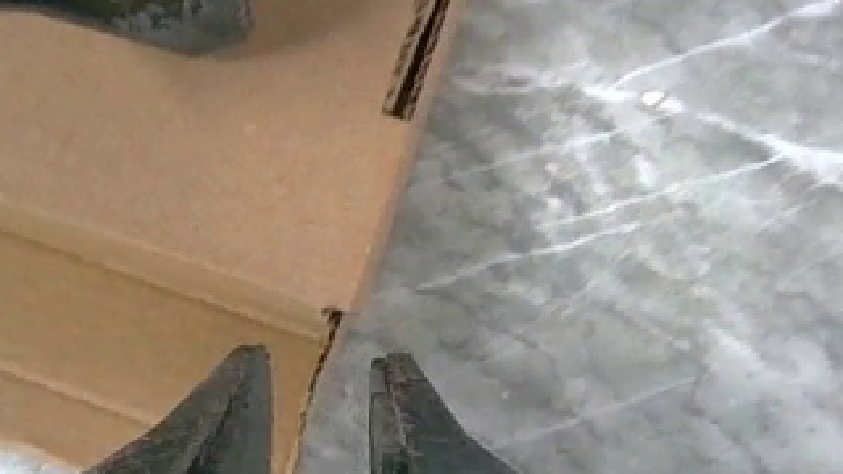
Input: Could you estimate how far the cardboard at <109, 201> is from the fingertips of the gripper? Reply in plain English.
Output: The fingertips are 4.3 cm from the cardboard at <109, 201>.
